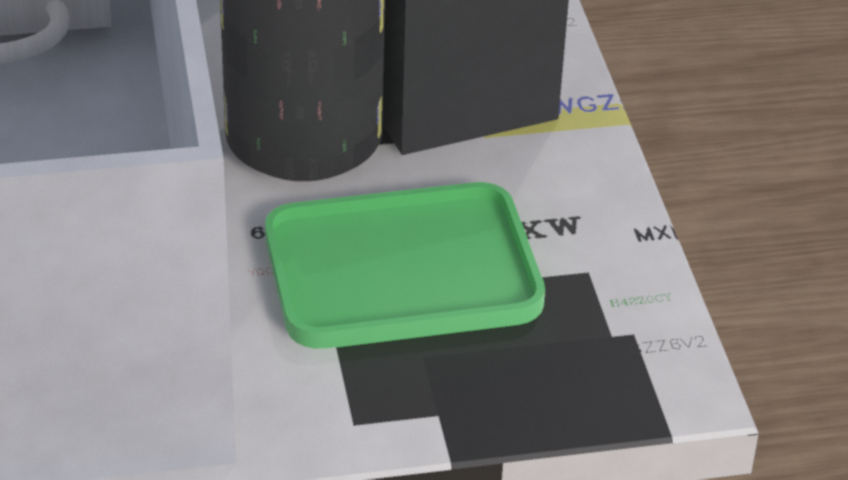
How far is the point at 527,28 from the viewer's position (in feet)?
3.567

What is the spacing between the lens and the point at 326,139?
1.070 m

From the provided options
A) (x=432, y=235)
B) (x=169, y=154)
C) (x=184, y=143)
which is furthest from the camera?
(x=432, y=235)

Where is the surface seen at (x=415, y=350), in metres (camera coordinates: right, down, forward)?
(-0.004, 0.051, 1.003)

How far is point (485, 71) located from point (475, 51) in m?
0.015

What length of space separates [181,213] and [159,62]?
31.2 cm

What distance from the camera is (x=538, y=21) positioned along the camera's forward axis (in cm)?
108.7

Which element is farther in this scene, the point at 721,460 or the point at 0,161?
the point at 0,161

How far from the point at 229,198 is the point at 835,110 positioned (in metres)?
1.625

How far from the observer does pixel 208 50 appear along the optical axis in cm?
117.4

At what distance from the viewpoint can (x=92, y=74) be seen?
3.771 feet

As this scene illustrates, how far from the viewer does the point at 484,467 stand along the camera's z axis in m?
0.953

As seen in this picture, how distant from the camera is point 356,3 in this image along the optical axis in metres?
1.027

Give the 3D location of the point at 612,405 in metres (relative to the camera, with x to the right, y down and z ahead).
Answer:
(0.085, 0.074, 0.980)

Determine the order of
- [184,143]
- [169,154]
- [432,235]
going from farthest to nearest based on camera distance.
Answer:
[432,235], [184,143], [169,154]

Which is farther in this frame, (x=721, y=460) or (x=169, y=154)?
(x=721, y=460)

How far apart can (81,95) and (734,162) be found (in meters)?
1.476

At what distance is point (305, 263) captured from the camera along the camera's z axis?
1041 mm

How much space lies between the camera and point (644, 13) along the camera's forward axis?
273.0 centimetres

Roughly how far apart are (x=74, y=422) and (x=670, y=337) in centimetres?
28.2

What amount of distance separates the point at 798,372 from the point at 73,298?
4.872 feet

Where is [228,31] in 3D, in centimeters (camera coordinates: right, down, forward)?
(-9.4, -10.0, 104.9)
